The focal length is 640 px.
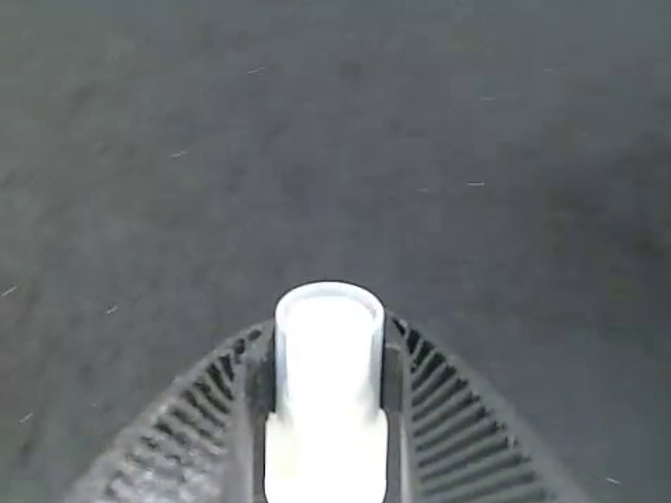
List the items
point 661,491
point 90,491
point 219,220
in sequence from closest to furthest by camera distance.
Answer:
point 90,491 → point 661,491 → point 219,220

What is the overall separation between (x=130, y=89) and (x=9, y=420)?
0.483 ft

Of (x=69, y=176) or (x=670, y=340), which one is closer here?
(x=670, y=340)

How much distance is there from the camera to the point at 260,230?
26.2cm

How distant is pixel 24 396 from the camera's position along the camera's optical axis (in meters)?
0.26

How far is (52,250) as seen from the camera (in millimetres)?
275

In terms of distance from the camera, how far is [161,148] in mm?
277

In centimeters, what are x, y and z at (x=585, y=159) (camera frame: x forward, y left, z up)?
(24.7, -9.8, 3.6)

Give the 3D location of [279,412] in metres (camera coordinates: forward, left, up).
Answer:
(0.127, 0.011, -0.032)

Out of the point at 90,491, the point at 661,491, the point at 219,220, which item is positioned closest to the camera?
the point at 90,491

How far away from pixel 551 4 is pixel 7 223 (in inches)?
9.79

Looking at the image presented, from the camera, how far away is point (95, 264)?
0.887 feet

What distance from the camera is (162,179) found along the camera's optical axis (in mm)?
274

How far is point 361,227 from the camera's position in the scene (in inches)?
10.07

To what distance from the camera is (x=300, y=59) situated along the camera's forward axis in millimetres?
276

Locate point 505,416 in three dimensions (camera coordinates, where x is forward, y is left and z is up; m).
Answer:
(0.101, -0.027, -0.026)

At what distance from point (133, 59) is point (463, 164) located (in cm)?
15.4

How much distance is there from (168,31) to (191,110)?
0.04 m

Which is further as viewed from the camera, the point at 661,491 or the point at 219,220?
the point at 219,220

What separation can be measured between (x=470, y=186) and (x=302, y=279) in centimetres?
7.6

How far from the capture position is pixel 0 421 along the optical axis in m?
0.26

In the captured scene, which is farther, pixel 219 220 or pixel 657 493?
pixel 219 220

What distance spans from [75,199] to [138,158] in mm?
32
